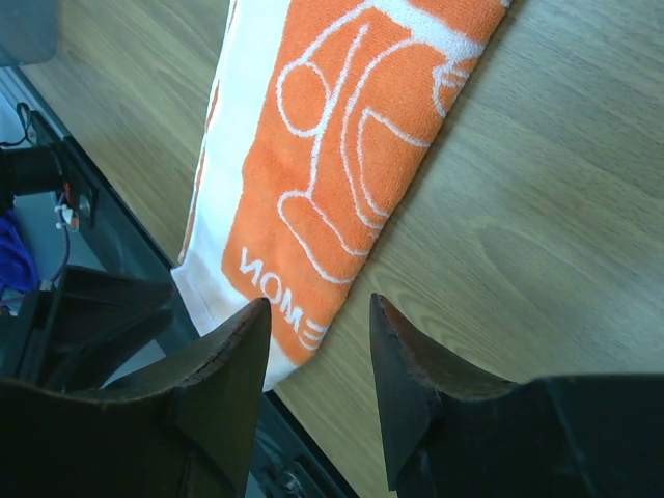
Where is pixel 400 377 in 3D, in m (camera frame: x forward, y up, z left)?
(0.080, -0.024, -0.013)

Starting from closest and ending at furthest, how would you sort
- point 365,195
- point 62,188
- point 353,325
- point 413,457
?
1. point 413,457
2. point 365,195
3. point 353,325
4. point 62,188

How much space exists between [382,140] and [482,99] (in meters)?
0.054

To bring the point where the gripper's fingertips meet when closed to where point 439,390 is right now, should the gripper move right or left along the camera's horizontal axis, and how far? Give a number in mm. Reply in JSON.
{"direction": "right", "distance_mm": 22}

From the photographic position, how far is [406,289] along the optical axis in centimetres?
25.8

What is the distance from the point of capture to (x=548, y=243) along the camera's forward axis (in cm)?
19.6

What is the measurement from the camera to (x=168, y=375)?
0.079 m

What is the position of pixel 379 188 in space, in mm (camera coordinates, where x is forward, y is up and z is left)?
(231, 36, -25)

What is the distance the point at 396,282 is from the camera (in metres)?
0.261

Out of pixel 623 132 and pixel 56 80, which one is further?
pixel 56 80

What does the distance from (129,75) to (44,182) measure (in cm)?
25.0

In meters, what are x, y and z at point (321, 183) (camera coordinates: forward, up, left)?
(0.262, 0.044, 0.008)

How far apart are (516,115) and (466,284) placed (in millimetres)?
92

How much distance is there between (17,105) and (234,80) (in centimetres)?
55.6

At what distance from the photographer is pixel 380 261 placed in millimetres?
264

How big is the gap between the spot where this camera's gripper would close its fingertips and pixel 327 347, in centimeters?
18.1

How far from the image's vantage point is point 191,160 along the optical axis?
370 millimetres

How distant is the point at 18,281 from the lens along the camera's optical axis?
0.831m

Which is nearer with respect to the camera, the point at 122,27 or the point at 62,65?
the point at 122,27

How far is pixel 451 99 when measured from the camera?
19.8 centimetres

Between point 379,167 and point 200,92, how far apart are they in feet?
0.630

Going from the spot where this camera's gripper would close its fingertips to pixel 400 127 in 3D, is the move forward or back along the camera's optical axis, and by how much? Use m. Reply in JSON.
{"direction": "forward", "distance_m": 0.061}

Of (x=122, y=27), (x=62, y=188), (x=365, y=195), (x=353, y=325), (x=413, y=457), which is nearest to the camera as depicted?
(x=413, y=457)

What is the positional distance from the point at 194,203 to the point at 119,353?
0.145m

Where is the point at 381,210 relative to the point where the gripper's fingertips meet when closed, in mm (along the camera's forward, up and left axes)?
(88, 43, -32)

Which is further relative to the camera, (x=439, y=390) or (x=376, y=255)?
(x=376, y=255)

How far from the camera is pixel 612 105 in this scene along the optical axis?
16.5 cm
